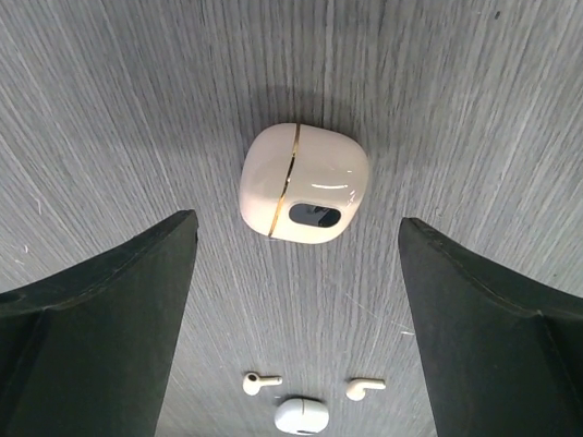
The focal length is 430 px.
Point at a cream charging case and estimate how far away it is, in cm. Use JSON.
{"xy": [304, 181], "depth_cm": 14.3}
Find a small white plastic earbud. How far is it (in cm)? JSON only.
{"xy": [253, 383], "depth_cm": 34.3}
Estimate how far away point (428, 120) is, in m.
0.149
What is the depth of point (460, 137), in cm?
15.3
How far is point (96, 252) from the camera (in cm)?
23.1
